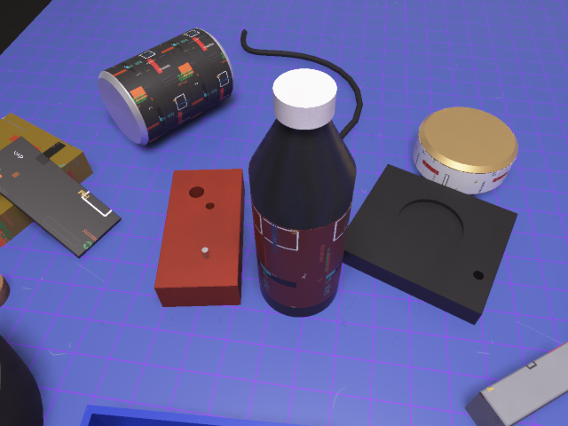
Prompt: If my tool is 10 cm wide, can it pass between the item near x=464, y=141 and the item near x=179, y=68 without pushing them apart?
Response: Yes

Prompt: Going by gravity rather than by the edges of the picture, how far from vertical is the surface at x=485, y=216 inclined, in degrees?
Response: 90 degrees

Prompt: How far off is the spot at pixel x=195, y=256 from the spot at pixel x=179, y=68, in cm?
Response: 18 cm

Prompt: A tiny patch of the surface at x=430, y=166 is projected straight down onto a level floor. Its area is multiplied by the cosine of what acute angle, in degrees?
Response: 90 degrees

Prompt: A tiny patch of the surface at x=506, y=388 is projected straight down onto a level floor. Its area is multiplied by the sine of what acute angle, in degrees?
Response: 90 degrees

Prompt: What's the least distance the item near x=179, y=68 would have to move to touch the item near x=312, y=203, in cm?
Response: 16 cm

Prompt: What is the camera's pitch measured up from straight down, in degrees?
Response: 39 degrees

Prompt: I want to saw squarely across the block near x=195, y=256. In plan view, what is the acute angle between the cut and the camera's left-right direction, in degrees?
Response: 1 degree

